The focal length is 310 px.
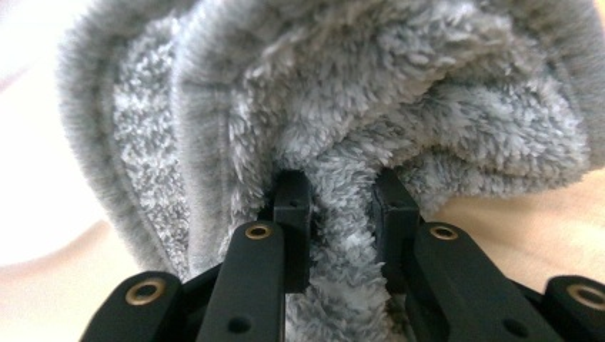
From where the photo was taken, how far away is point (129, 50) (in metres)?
0.082

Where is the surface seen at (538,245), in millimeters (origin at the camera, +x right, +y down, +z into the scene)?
(87, 28, 113)

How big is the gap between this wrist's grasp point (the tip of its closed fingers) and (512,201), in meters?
0.074

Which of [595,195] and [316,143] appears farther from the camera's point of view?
[595,195]

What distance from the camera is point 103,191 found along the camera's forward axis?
9.7cm

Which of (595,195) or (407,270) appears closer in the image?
(407,270)

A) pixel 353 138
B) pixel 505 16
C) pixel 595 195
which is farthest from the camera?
pixel 595 195

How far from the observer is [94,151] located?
9.3cm

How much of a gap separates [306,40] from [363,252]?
2.18 inches

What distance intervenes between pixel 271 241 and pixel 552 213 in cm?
11.2

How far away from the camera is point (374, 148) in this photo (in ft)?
0.292

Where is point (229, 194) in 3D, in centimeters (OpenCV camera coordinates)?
(-2.2, 0.7, 9.2)

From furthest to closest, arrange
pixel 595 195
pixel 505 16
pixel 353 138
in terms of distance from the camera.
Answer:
pixel 595 195 > pixel 353 138 > pixel 505 16

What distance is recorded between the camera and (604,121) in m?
0.076

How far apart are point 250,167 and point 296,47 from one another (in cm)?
3.4

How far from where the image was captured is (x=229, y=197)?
0.302 ft

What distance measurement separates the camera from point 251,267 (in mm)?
62

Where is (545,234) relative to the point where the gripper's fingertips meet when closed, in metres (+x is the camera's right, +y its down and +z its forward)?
(0.081, 0.017, 0.001)

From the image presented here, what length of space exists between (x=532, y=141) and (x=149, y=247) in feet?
0.416

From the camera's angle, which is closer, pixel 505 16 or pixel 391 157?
pixel 505 16

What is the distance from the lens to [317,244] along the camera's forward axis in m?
0.087

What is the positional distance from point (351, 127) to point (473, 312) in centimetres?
5.2

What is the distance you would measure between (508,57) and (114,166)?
0.112 metres

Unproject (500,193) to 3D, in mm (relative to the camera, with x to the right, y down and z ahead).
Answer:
(58, 7, 91)

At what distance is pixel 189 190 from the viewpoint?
0.301ft

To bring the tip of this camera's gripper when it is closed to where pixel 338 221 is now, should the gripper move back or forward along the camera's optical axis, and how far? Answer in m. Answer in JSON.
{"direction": "back", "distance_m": 0.026}

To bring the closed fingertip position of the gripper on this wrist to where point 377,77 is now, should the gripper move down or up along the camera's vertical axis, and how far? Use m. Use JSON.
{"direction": "up", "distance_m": 0.030}
